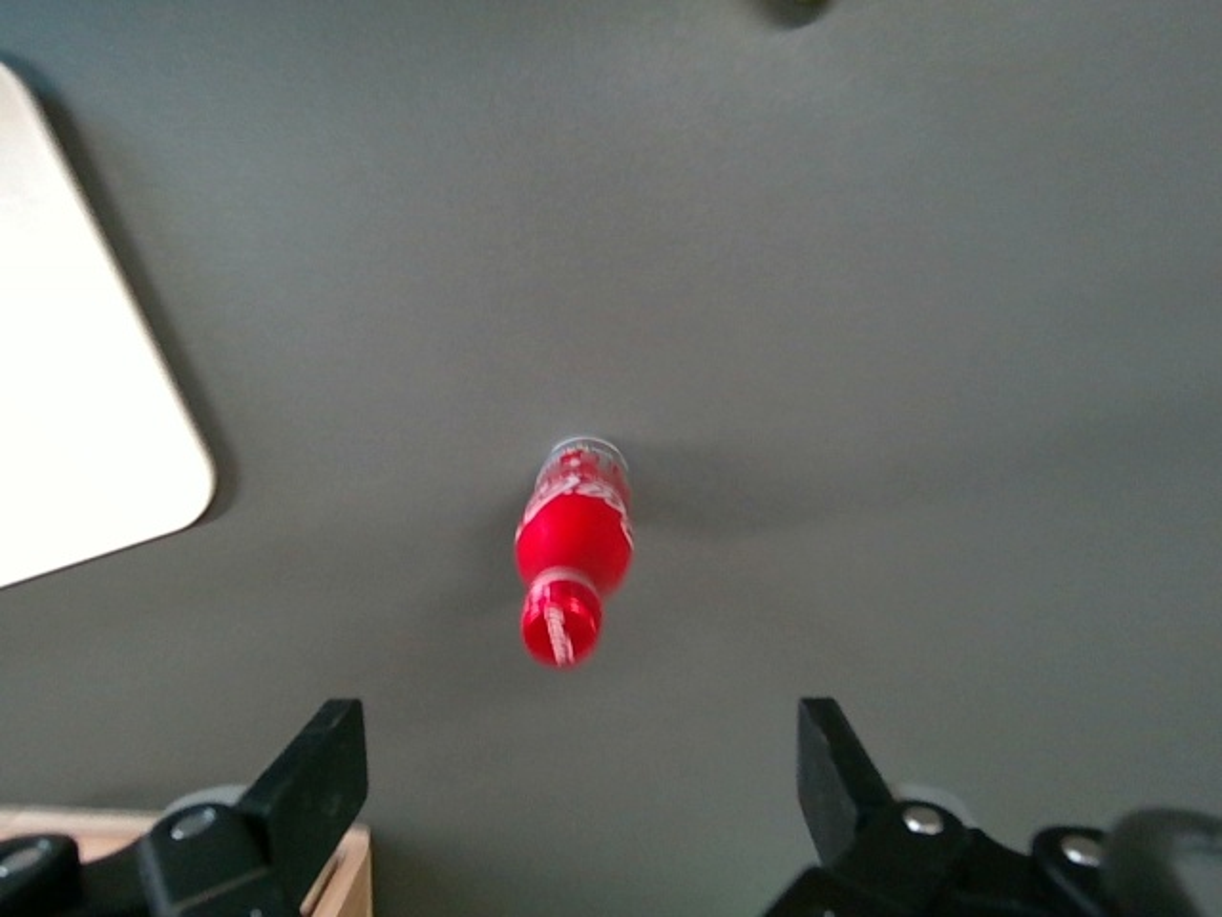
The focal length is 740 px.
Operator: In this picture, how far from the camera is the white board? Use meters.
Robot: Roughly 0.408m.
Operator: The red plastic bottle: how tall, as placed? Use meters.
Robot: Roughly 0.179m.
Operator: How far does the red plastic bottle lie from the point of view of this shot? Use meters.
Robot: Roughly 0.286m.
